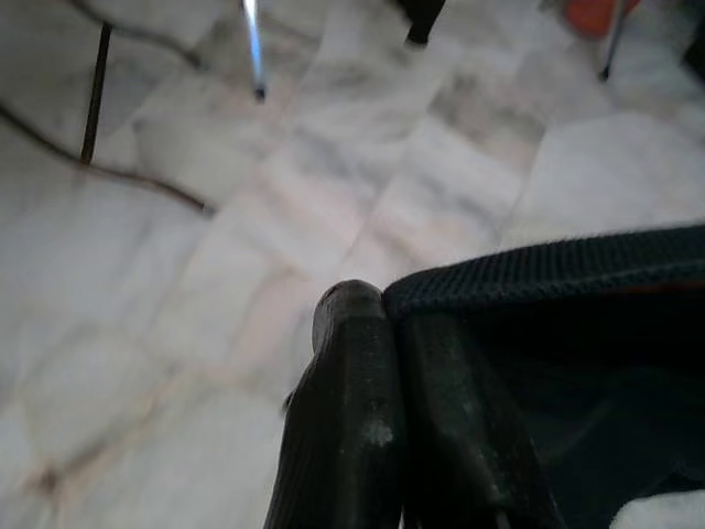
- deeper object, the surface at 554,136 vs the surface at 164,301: the surface at 554,136
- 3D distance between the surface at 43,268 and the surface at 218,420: 43 cm
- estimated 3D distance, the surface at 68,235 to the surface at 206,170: 27 cm
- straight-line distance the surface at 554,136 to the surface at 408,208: 47 cm
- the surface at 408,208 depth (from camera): 90 cm
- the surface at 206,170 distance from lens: 87 cm
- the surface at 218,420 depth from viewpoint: 66 cm
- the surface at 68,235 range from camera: 80 cm
